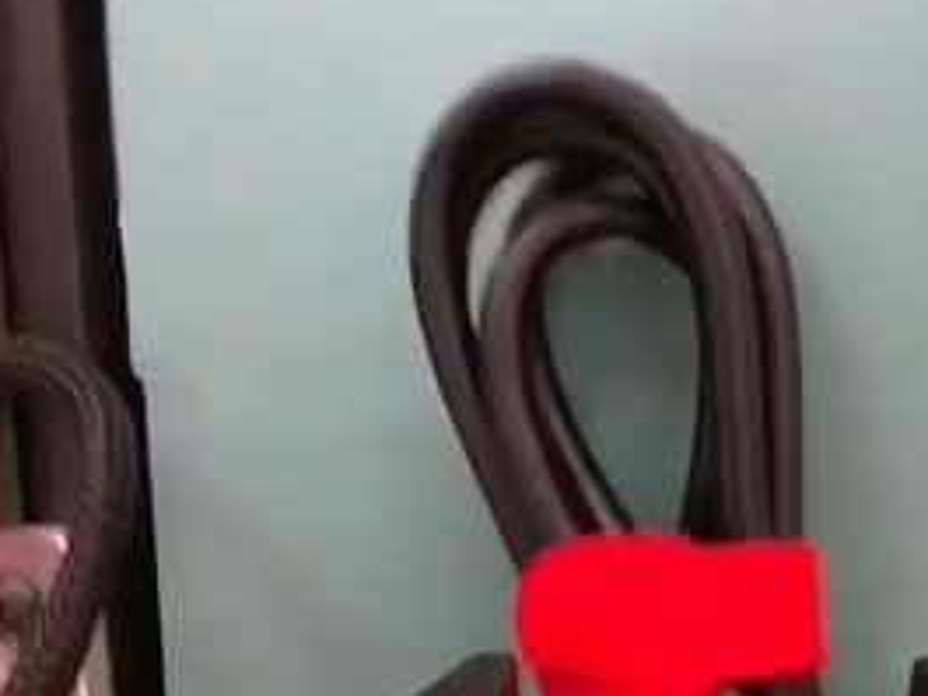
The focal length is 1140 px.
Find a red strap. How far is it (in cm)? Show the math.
Location: (663, 617)
Opposite edges: (516, 643), (819, 617)
Apparent size = sqrt((819 - 516)^2 + (643 - 617)^2) = 304 px
Actual size ≈ 3.3 cm
Depth = focal length * actual size / apparent size = 1140 * 3.3 / 304 = 12.4 cm
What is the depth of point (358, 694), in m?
0.16
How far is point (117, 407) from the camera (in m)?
0.15
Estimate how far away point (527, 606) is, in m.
0.12
